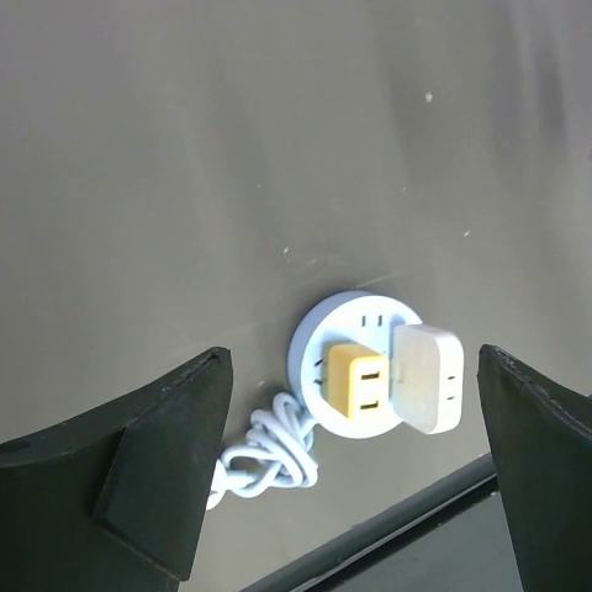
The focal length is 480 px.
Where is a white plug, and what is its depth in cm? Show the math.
Location: (428, 378)
Edge pixels: (427, 326), (427, 433)
Size in pixels = 433 - 326 = 107 px
Actual size ≈ 6.7 cm
Distance = focal length · actual size / size in pixels = 480 · 6.7 / 107 = 30.1 cm
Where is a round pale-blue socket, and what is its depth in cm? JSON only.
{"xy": [320, 352], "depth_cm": 31.4}
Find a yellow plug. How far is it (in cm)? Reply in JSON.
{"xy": [359, 380], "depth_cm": 27.9}
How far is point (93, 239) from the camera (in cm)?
28.0
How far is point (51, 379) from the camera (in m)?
0.281
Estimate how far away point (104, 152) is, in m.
0.276
